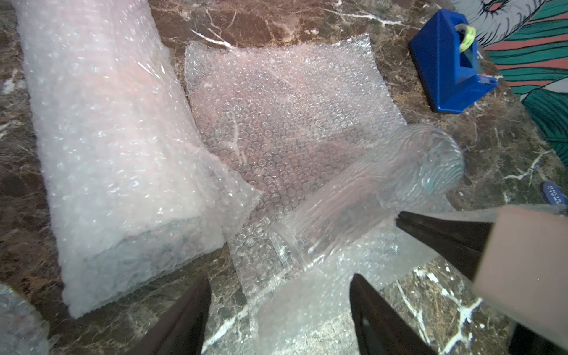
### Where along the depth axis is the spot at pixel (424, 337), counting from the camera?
21.6 cm

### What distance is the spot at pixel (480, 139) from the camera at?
35.3 cm

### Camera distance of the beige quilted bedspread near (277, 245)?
I don't see the beige quilted bedspread anywhere in the frame.

